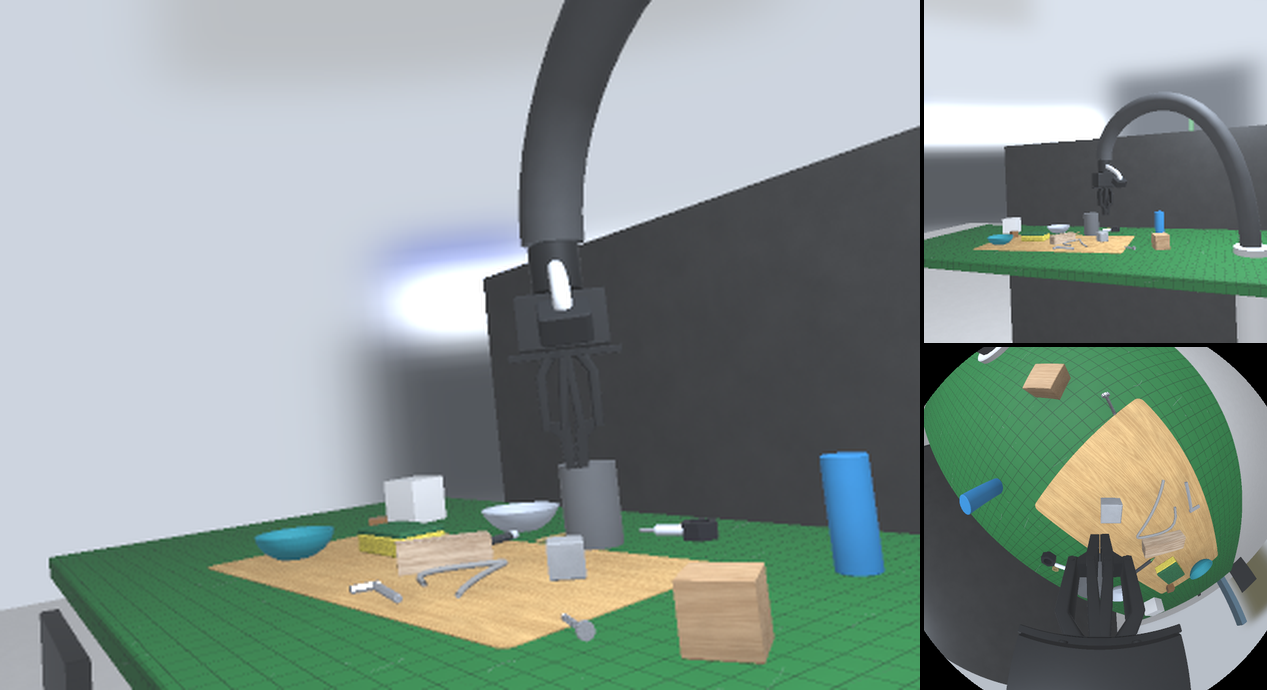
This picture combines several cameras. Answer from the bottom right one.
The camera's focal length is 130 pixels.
How far from the camera would you say the hex key at x=1189, y=499 is?
Answer:
188 mm
whats closer to the camera the plug at x=1060, y=566 or the cylinder at x=980, y=495
Answer:
The cylinder
how far away is the bolt at x=1106, y=397 from the camera in this shot
Answer:
116 mm
Check whether the distance from the camera to the point at x=1152, y=475 exceeds 89 mm.
Answer:
Yes
Depth to the nut at x=1049, y=556, please.
Answer:
256 mm
